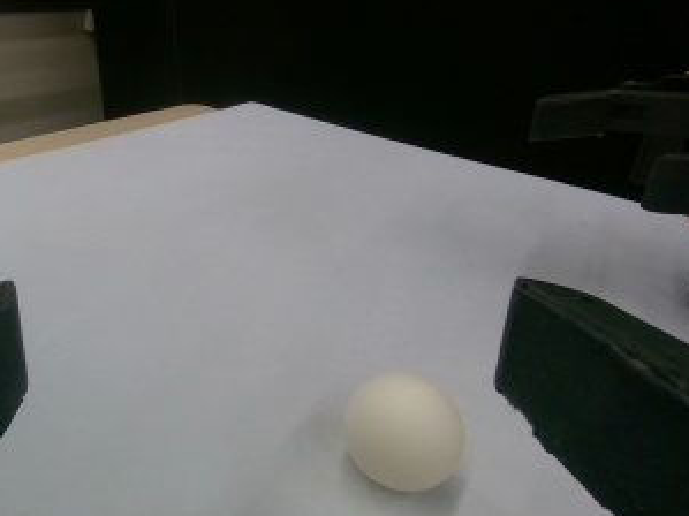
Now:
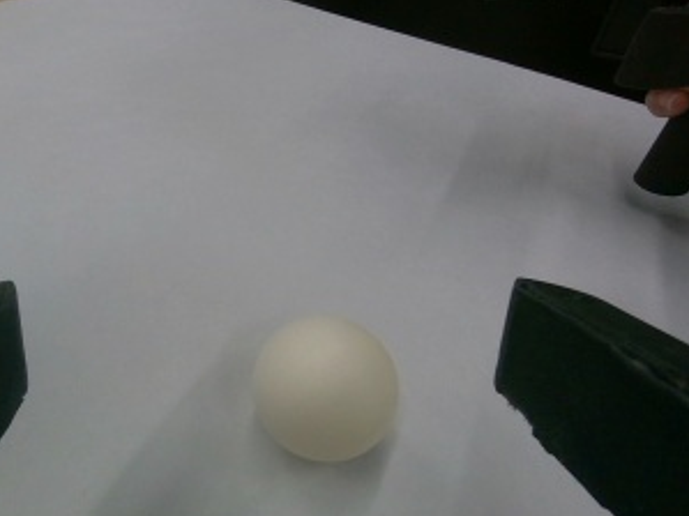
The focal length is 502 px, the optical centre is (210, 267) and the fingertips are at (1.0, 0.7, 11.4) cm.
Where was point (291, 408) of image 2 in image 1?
[377, 441]
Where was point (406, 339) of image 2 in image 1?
[473, 407]
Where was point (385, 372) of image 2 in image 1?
[455, 420]
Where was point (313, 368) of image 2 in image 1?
[394, 408]
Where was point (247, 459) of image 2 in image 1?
[339, 489]
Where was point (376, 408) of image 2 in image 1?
[447, 448]
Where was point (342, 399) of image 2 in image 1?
[419, 434]
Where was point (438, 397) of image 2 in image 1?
[502, 454]
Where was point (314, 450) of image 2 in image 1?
[396, 478]
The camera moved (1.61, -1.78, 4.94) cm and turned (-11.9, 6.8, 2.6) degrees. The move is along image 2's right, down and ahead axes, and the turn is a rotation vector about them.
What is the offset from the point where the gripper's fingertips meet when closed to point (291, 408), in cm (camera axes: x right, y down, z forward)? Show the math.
Match in image 1: (377, 441)
Lens distortion: small
Corrected for the turn = (377, 441) rotated by (11.9, -6.8, -2.6) degrees = (312, 321)
Parallax in y = 321 − 408 = -87 px
Pixels from centre = 321 − 267 = 54 px
Depth = (focal length × move down − pixels from centre × move ahead) / parallax = (502 × (-1.78) − 54 × 4.94) / (-87) = (-893.56 − 266.76) / (-87) = -1160.32 / (-87) = 13.3 cm
Right of the camera = (x − centre x) × depth / focal length = (291 − 210) × 13.3 / 502 = 2.1 cm
Down from the camera = (y − centre y) × depth / focal length = (408 − 267) × 13.3 / 502 = 3.7 cm
Offset = (right, down, depth) − fingertips = (2.1, 3.7, 13.3) − (1.0, 0.7, 11.4) = (1.1, 3.0, 1.9) cm
If I closed now, would that point be between the fingertips? no
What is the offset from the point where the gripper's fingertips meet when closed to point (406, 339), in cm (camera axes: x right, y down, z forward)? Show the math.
Match in image 1: (473, 407)
Lens distortion: small
Corrected for the turn = (473, 407) rotated by (11.9, -6.8, -2.6) degrees = (397, 285)
Parallax in y = 285 − 339 = -54 px
Pixels from centre = 285 − 267 = 18 px
Depth = (focal length × move down − pixels from centre × move ahead) / parallax = (502 × (-1.78) − 18 × 4.94) / (-54) = (-893.56 − 88.92) / (-54) = -982.48 / (-54) = 18.2 cm
Right of the camera = (x − centre x) × depth / focal length = (406 − 210) × 18.2 / 502 = 7.1 cm
Down from the camera = (y − centre y) × depth / focal length = (339 − 267) × 18.2 / 502 = 2.6 cm
Offset = (right, down, depth) − fingertips = (7.1, 2.6, 18.2) − (1.0, 0.7, 11.4) = (6.1, 1.9, 6.8) cm
If I closed now, would that point be between the fingertips? no
